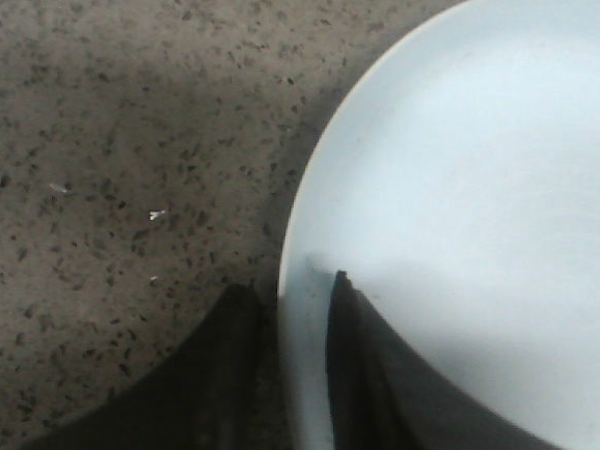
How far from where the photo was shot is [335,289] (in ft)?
0.432

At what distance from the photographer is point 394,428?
7.3 centimetres

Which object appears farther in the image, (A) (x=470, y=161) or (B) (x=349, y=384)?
(A) (x=470, y=161)

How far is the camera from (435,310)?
0.147 meters

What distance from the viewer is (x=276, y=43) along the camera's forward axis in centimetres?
15.0

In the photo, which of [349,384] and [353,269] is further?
[353,269]

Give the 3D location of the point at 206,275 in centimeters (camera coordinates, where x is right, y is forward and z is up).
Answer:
(-2.5, 13.4, -1.3)

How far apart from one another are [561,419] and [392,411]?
10.2 cm

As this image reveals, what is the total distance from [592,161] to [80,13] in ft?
0.528

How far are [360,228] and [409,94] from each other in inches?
1.67

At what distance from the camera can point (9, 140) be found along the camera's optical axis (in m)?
0.130

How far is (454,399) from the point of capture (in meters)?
0.079

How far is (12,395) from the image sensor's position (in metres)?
0.120

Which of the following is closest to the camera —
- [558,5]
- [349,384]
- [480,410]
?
[480,410]

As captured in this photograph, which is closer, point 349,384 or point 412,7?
point 349,384

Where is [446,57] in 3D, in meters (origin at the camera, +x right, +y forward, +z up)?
(0.044, 0.151, 0.050)

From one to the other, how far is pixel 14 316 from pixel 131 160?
0.047 metres

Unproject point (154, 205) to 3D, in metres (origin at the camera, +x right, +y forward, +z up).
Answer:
(-0.038, 0.134, 0.005)

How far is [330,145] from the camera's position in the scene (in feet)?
0.445

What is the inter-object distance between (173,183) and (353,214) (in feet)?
0.164

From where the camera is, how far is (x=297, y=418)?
12.7 cm

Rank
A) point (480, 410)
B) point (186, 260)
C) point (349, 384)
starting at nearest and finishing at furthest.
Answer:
1. point (480, 410)
2. point (349, 384)
3. point (186, 260)

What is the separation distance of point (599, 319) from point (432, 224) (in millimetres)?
59
